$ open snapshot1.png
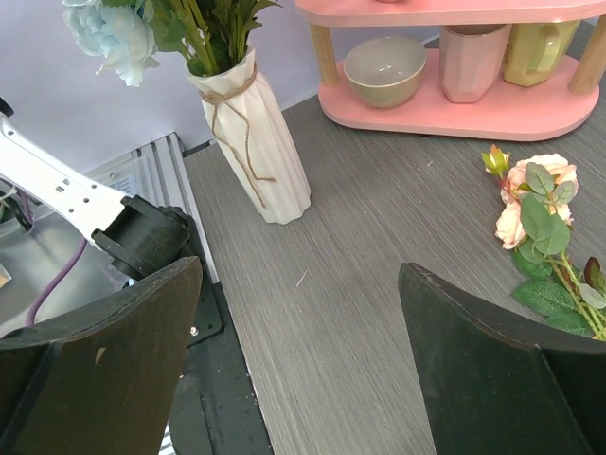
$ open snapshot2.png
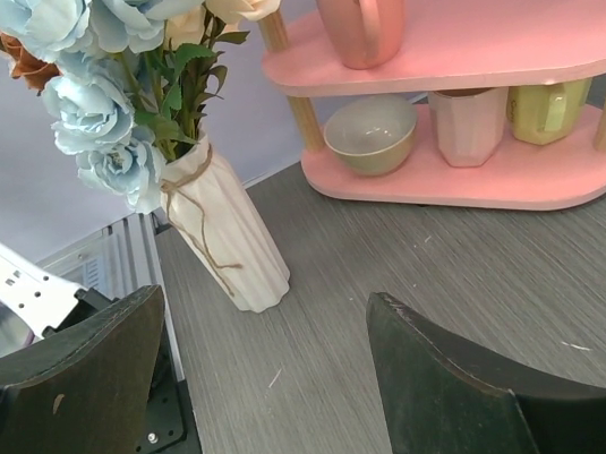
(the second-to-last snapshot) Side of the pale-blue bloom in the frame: left.
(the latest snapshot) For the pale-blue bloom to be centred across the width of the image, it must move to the right.
